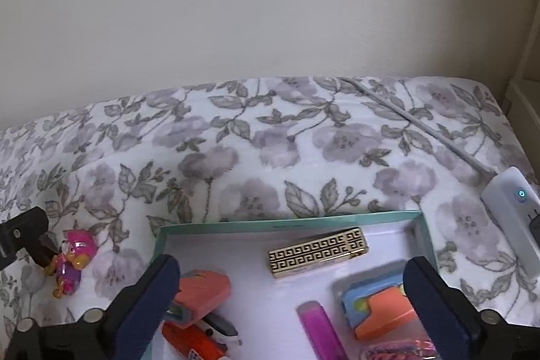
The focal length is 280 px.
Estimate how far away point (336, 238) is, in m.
0.220
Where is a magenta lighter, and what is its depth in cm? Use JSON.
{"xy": [328, 347], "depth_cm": 17.7}
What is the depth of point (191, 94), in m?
0.385
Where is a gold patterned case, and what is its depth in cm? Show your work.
Position in the image: (318, 251)
Edges: (268, 265), (365, 239)
Apparent span = sqrt((365 - 268)**2 + (265 - 239)**2) = 100 px
Real span ~ 8.0 cm
Depth = focal length * real span / apparent span = 280 * 8.0 / 100 = 22.4 cm
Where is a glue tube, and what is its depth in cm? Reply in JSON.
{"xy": [197, 349], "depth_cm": 15.4}
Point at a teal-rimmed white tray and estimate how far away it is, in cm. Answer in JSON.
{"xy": [284, 222], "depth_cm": 22.2}
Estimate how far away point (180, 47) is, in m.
0.365
